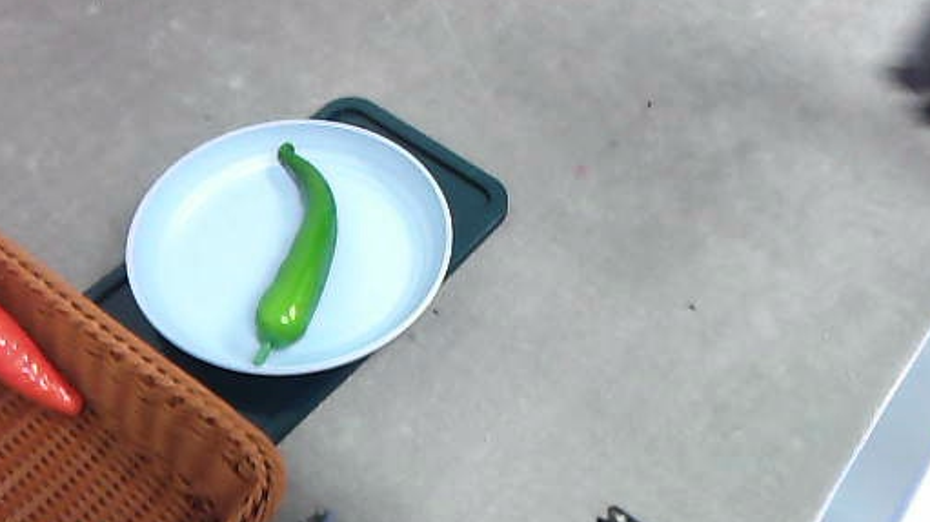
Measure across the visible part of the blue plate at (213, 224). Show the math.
Physical size ≈ 20.1 cm
Opposite edges: (128, 247), (450, 247)
Size in pixels = 450 − 128 = 322 px
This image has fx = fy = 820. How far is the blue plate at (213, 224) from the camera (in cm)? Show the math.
Distance from the camera = focal length × physical size ÷ size in pixels = 820 × 20.1 ÷ 322 = 51.2 cm
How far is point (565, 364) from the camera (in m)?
0.51
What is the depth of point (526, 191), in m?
0.58
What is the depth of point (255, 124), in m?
0.61
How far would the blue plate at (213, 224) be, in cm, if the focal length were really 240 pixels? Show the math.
Distance from the camera = focal length × physical size ÷ size in pixels = 240 × 20.1 ÷ 322 = 15.0 cm
